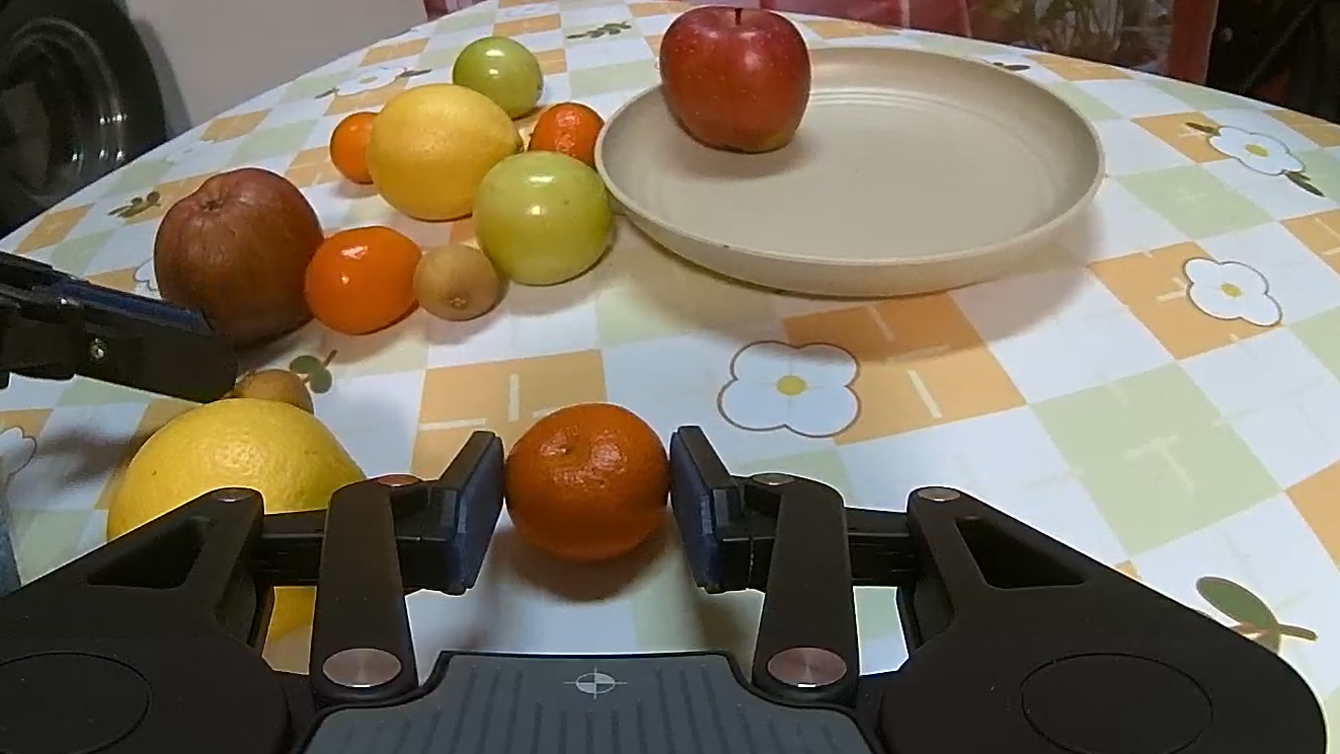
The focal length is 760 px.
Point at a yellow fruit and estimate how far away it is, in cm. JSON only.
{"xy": [438, 139], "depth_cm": 29.0}
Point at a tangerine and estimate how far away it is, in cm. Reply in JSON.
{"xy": [583, 481], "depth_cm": 15.0}
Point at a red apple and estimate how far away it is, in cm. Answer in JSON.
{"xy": [735, 70], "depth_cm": 28.4}
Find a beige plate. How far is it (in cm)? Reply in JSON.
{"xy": [927, 170], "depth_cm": 27.7}
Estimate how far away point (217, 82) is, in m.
1.29
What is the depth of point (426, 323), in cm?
25.5
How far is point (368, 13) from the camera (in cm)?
122.0
